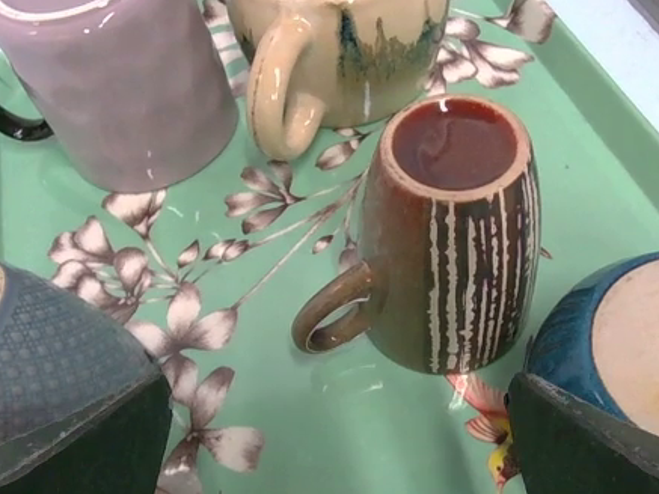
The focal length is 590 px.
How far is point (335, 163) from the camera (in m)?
0.279
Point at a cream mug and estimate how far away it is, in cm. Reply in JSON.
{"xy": [335, 27], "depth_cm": 23.4}
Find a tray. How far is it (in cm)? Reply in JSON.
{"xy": [365, 440], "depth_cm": 21.3}
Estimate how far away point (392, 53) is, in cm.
25.1
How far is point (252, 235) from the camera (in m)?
0.264
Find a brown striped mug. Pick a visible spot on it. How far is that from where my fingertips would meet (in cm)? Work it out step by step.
Where the fingertips would meet: at (336, 389), depth: about 14.9 cm
Brown striped mug: at (448, 244), depth: about 16.3 cm
Forward = object depth - fingertip depth = 16.3 - 14.9 = 1.4 cm
Right of the fingertips: about 3.1 cm
Down from the fingertips: about -3.8 cm
Straight-line distance = sqrt(forward^2 + right^2 + down^2) = sqrt(1.4^2 + 3.1^2 + (-3.8)^2) = 5.1 cm
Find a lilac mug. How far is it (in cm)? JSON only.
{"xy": [115, 64], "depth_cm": 23.1}
